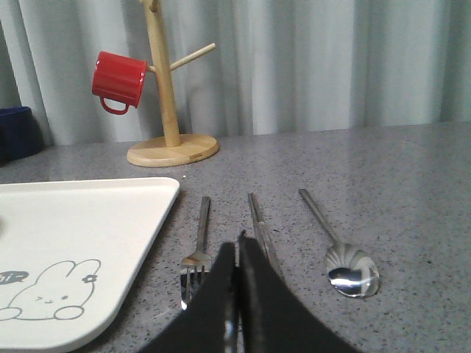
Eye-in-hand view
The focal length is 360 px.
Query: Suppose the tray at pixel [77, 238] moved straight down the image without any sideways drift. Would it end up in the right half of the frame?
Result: no
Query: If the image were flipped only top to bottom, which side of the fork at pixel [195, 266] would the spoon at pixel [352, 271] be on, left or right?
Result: right
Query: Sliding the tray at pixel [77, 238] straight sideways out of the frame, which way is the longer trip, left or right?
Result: right
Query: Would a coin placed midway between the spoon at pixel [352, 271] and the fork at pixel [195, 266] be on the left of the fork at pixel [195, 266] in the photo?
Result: no
